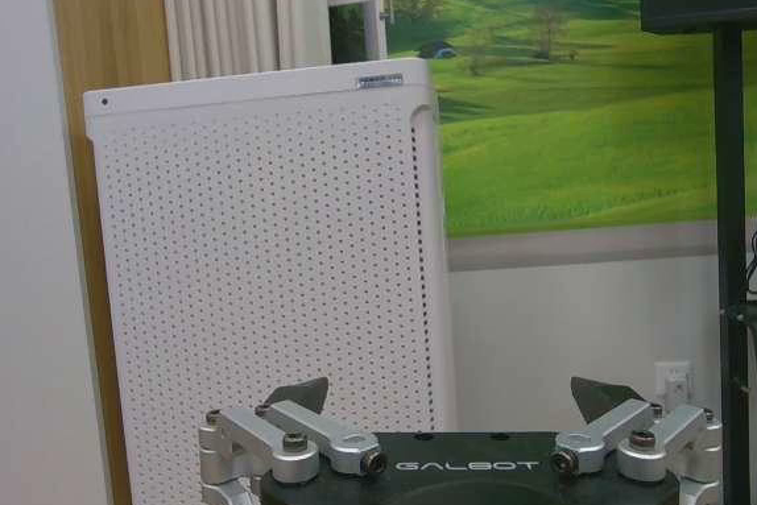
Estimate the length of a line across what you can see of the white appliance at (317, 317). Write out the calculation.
Actual span ≈ 56.1 cm
Edge pixels: (115, 339), (447, 303)
Apparent span = √((447 - 115)² + (339 - 303)²) = 334 px
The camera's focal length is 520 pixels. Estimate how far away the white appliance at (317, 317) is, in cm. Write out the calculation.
Depth = focal length × actual span / apparent span = 520 × 56.1 / 334 = 87.3 cm
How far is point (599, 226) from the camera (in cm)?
127.1
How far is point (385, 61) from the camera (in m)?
0.772
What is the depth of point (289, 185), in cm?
81.0
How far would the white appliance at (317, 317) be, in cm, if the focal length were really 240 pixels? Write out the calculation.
Depth = focal length × actual span / apparent span = 240 × 56.1 / 334 = 40.3 cm
